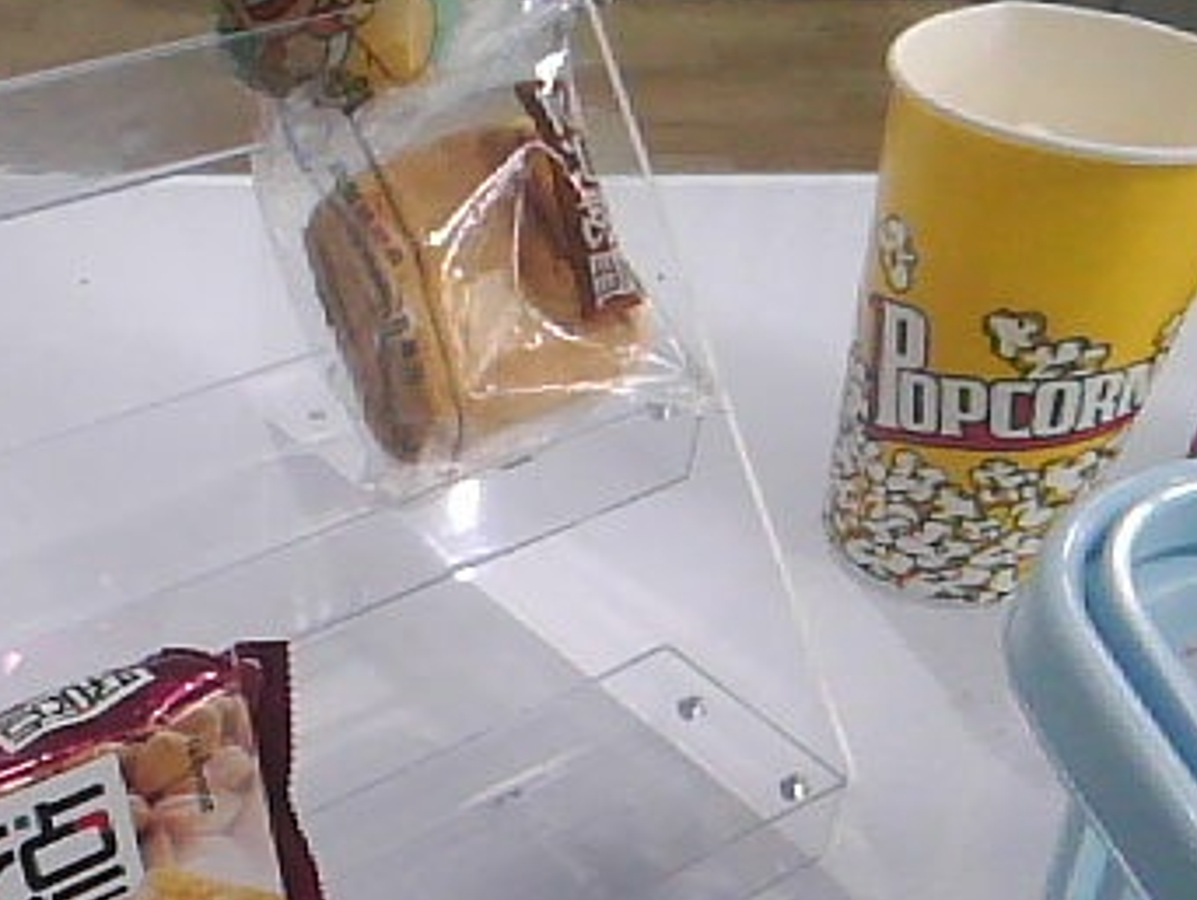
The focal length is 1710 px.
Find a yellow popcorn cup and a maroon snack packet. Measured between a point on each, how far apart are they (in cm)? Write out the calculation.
Yellow popcorn cup: at (1072, 148), depth ~ 49.9 cm
Maroon snack packet: at (110, 838), depth ~ 37.9 cm
Gap in the image plane ~ 32.3 cm
Depth gap = 49.9 - 37.9 = 12.0 cm
Total distance = sqrt(gap in the image plane**2 + depth gap**2) = sqrt(32.3**2 + 12.0**2) = 34.5 cm
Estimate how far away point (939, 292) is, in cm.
55.2
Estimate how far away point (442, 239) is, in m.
0.43
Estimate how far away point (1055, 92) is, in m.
0.58
